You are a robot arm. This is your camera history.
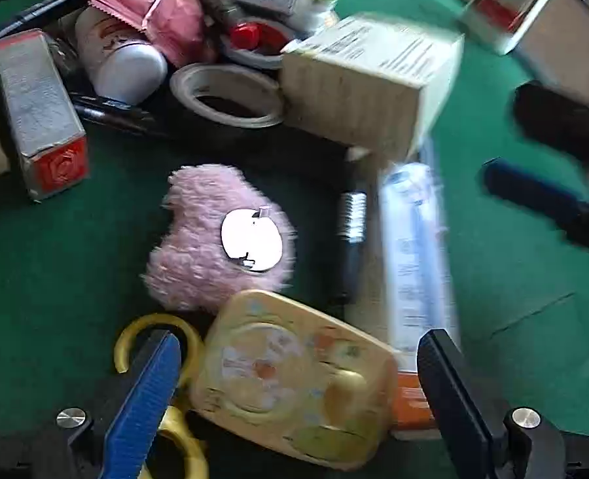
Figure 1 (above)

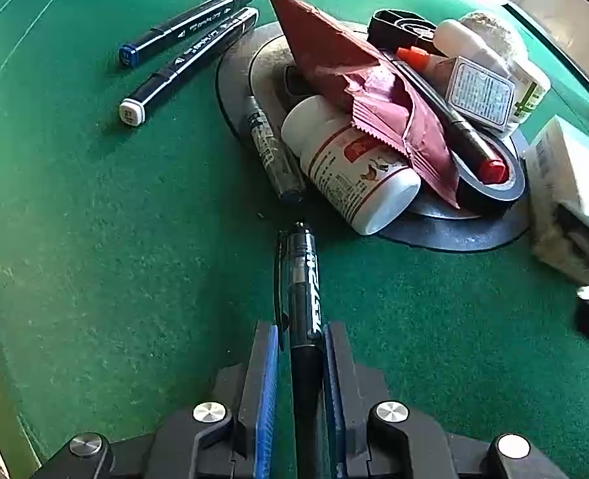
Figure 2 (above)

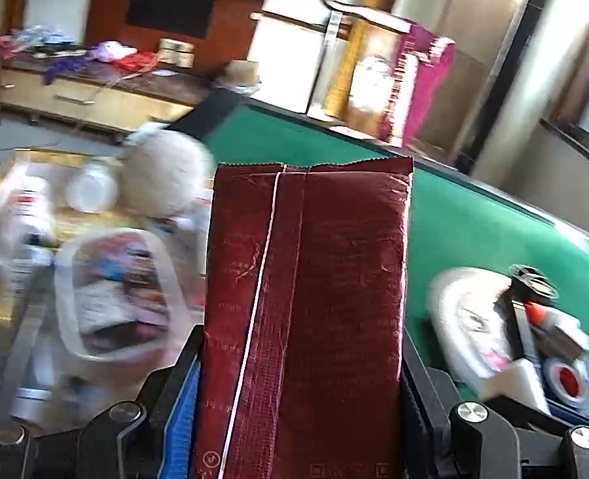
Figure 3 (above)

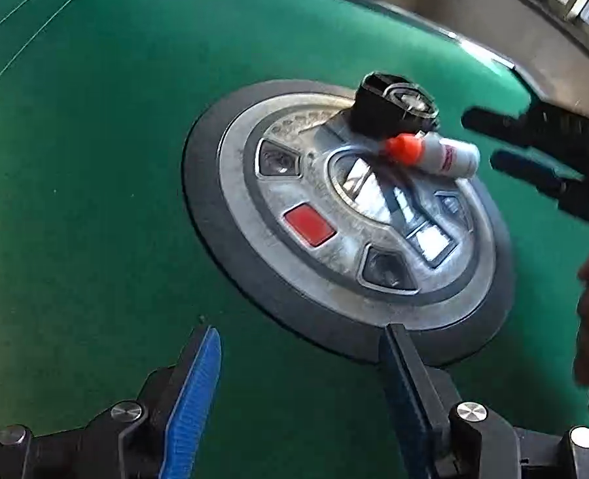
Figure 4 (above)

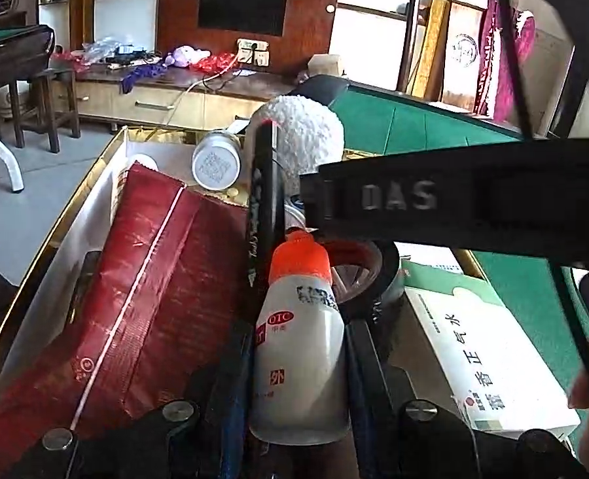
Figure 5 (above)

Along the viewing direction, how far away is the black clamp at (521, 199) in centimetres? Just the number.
5.6

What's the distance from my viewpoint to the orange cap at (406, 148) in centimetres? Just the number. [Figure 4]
25.4

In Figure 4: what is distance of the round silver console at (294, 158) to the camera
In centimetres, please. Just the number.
23.6

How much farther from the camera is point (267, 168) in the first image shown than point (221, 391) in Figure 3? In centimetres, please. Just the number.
9.7

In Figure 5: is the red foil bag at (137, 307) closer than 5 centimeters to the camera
Nope.

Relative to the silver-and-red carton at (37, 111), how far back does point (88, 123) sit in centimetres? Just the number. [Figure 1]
4.0

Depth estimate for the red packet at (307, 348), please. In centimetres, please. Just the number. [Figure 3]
9.8

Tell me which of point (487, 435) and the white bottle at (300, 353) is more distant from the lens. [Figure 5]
white bottle at (300, 353)

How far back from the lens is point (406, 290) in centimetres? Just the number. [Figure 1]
14.6

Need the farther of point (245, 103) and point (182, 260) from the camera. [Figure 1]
point (245, 103)

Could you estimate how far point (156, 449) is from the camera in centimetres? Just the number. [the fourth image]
7.1

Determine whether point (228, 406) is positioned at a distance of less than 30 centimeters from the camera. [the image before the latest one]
Yep.

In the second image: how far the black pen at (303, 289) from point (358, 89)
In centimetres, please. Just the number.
8.1

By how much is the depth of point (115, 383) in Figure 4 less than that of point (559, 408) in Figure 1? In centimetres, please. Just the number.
4.6

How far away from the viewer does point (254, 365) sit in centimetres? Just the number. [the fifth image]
10.6

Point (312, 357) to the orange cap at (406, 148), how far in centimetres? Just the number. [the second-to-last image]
15.6

